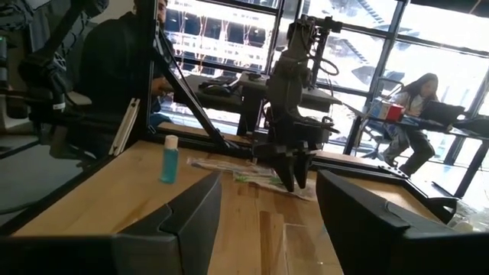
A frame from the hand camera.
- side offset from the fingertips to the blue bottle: 15.8 cm to the left.
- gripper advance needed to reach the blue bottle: 32.6 cm.
